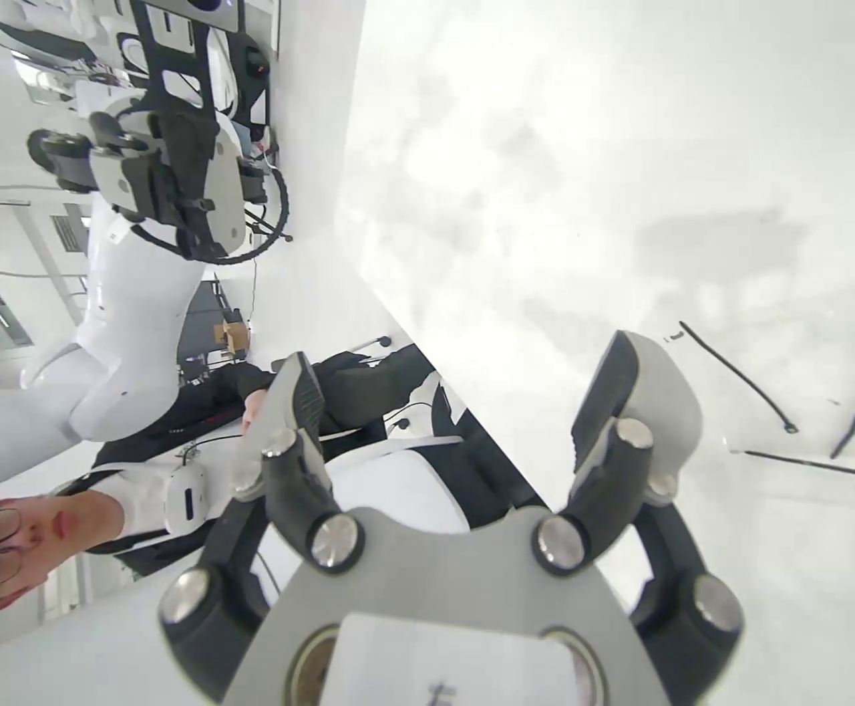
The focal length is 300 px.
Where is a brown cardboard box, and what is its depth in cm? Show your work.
Pixel: (236, 334)
Endpoints: (215, 337), (248, 337)
Size in pixels = 248 - 215 = 33 px
True size: about 41.8 cm
Distance from the camera = focal length * true size / size in pixels = 300 * 41.8 / 33 = 380.0 cm
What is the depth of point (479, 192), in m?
0.288
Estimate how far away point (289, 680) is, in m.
0.046
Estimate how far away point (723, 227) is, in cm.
17.7
